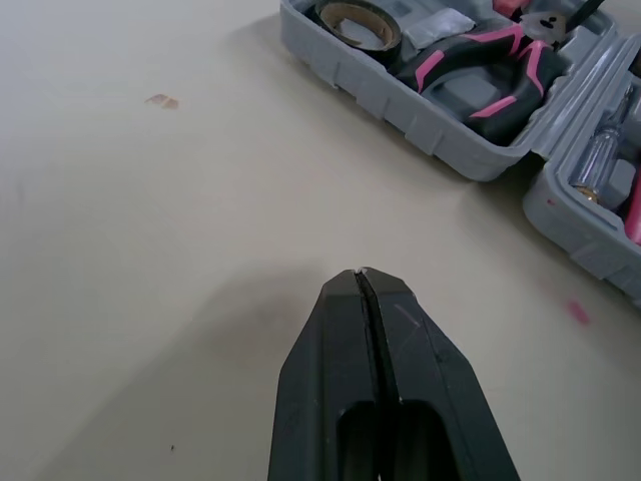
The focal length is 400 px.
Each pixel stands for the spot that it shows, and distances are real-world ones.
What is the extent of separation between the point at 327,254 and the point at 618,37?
0.754ft

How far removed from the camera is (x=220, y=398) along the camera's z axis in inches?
3.60

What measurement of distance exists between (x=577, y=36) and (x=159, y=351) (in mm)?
248

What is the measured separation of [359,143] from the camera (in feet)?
0.474

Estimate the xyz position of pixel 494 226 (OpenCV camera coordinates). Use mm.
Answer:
(61, -6, 139)

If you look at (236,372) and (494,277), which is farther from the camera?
(494,277)

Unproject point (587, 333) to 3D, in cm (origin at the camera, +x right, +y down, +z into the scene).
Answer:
(8.4, 2.8, 12.5)

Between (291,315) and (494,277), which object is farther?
(494,277)

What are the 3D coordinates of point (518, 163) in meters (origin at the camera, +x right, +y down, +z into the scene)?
(0.081, -0.033, 0.162)

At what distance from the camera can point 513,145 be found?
14.8 centimetres

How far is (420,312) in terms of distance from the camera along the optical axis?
7.4cm

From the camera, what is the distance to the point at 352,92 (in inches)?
6.13

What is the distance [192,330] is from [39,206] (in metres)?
0.055

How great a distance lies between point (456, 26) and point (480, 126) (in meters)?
0.072

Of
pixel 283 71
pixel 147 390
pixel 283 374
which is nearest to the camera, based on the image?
pixel 283 374

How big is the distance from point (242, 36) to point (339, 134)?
6.3cm

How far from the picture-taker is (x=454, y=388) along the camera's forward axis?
0.061 m

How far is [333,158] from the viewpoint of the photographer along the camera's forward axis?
0.138m

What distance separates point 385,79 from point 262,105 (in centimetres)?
4.6

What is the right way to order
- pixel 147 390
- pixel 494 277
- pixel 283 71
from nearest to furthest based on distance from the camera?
1. pixel 147 390
2. pixel 494 277
3. pixel 283 71

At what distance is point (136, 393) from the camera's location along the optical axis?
0.088 m

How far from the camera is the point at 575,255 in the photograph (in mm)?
137

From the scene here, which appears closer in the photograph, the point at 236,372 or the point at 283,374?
the point at 283,374
